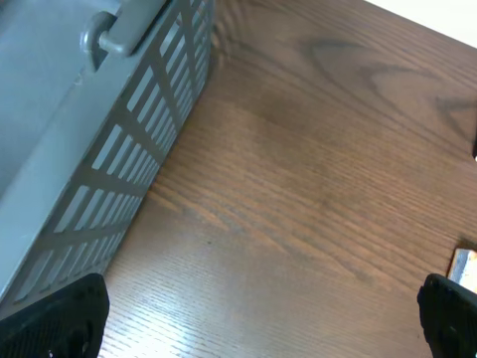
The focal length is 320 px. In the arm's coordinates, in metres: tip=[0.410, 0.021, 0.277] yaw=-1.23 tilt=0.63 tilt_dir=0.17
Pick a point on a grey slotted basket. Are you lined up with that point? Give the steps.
Grey slotted basket: pixel (120, 143)
Going straight down, the gripper lands at: (230, 248)
Gap right in the picture ≈ -0.069 m
Gap up in the picture ≈ 0.068 m
Picture right, in the arm's axes = (cos(yaw), sin(yaw)) = (cos(-1.23), sin(-1.23)) = (0.334, -0.942)
Picture up, in the arm's axes = (-sin(yaw), cos(yaw)) = (0.942, 0.334)
Move = gap right × picture right + gap up × picture up = -0.069 × (0.334, -0.942) + 0.068 × (0.942, 0.334) = (0.041, 0.088) m
Target = tip + move = (0.410, 0.021) + (0.041, 0.088) = (0.451, 0.109) m
Distance to move = √(0.041² + 0.088²) = 0.097 m
Lined up (within 0.02 m)? 0.097 ≥ 0.02, so no
